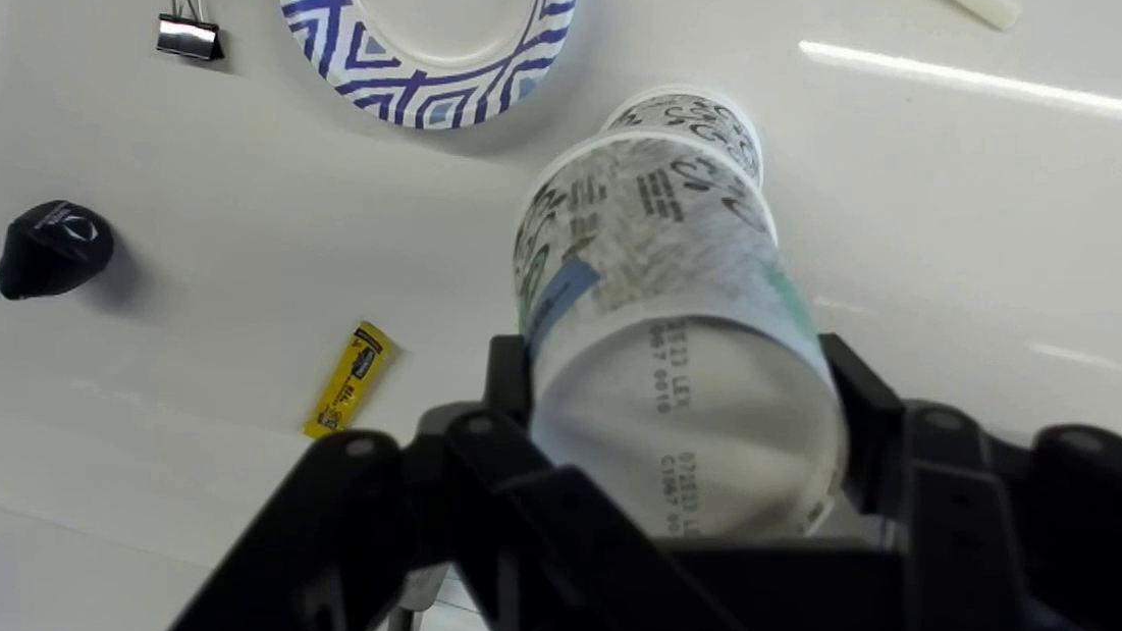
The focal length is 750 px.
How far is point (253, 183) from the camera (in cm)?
46.1
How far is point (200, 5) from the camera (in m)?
0.42
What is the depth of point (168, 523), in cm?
62.0
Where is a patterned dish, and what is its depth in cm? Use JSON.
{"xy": [419, 96], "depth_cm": 38.8}
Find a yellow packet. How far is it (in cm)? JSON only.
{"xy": [369, 349], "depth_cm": 48.9}
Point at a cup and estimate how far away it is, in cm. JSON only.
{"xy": [686, 400], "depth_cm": 14.0}
